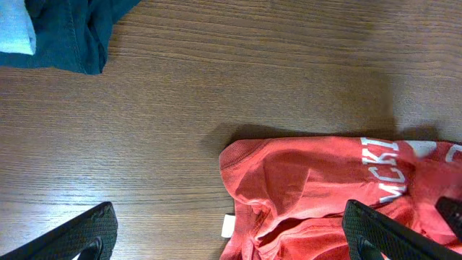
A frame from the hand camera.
[request] Teleop check — nudging the hand 0.07 meters forward, would it still be short of the small white tag at 229,219? Return JSON.
[reply] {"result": true}
[request] Where is the fabric at 292,177 left-right relative to the gripper fingers, and how far (metres)? A rough figure will do. Return JSON. Count left as positive.
[reply] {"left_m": -0.06}
[request] Looking down the gripper's axis, how far ahead of the tips is the fabric at 292,177 (metres)? A rough figure will do. Return JSON.
[reply] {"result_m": 0.13}
